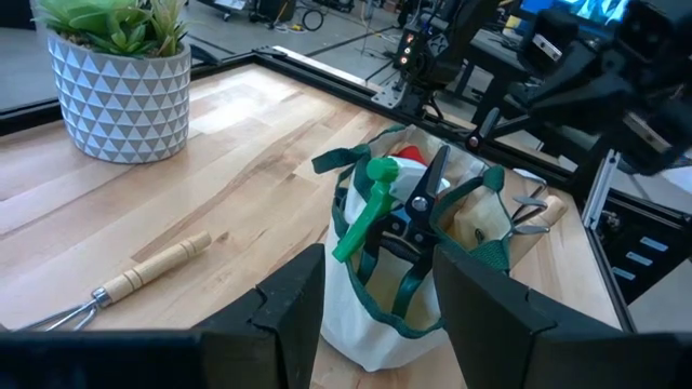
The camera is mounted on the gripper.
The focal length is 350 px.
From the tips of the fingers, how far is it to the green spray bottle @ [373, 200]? Roughly 11.4 cm.
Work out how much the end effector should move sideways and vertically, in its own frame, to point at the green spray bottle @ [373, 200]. 0.5 cm to the right; 2.2 cm down.
